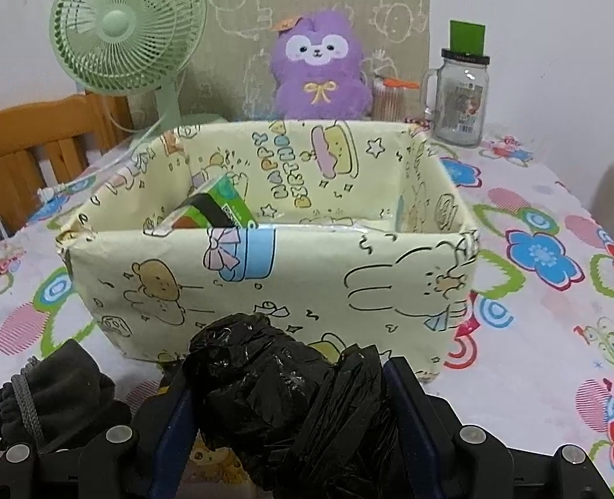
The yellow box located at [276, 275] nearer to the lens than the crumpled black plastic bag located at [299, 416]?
No.

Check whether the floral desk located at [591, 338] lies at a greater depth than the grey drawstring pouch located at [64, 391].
Yes.

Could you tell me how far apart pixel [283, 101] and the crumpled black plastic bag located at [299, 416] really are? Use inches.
18.6 in.

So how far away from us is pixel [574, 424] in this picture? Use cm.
14.9 cm.

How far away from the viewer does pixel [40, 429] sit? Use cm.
10.2 cm.

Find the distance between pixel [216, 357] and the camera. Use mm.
102 mm.

